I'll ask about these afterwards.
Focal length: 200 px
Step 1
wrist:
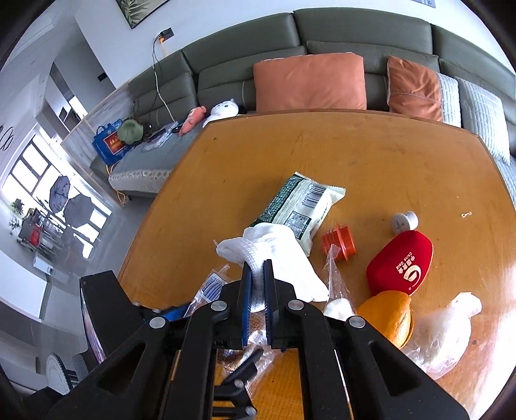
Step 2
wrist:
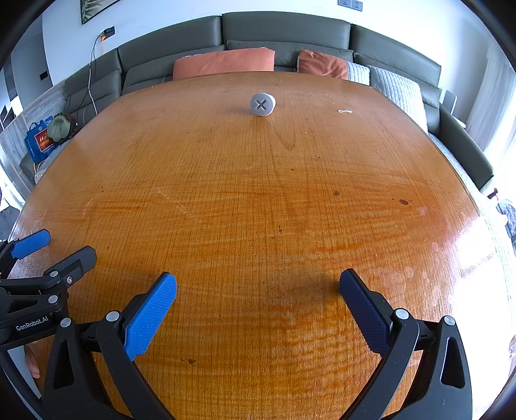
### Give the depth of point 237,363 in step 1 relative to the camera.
5.5 inches

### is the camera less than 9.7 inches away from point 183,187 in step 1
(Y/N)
N

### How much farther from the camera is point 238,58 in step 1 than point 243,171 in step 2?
28.0 inches

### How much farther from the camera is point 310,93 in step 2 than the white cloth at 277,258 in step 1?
6.8 inches

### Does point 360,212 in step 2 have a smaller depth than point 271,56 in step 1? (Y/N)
Y

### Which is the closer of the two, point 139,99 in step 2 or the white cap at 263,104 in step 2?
the white cap at 263,104 in step 2

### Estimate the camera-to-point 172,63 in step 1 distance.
39.4 inches

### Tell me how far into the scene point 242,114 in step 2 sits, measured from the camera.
9.4 inches

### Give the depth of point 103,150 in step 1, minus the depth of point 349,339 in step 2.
44.9 inches

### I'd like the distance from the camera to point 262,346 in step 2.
3.6 inches

